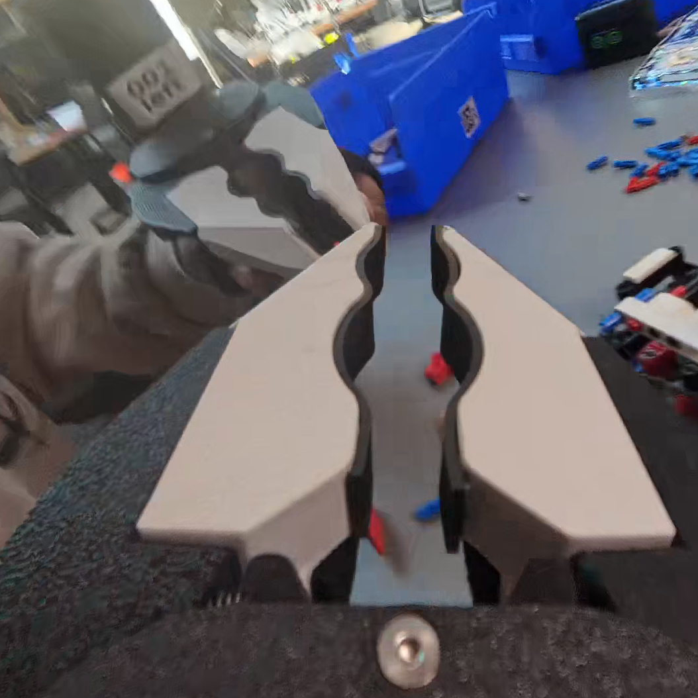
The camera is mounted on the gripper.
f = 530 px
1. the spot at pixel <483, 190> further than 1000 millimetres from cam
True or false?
false
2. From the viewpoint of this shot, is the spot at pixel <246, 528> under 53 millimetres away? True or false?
false
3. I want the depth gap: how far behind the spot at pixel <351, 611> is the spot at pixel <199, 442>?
My estimate is 23 millimetres.
